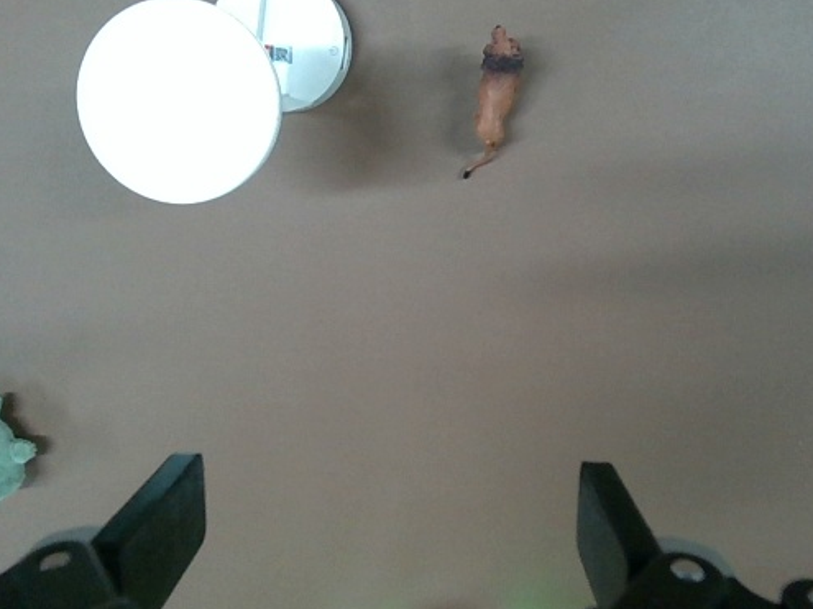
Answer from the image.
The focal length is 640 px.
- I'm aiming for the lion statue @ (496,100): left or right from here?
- right
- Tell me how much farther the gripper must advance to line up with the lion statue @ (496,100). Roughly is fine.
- 0.37 meters
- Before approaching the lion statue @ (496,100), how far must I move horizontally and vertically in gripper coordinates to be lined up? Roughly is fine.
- right 0.06 meters; up 0.16 meters
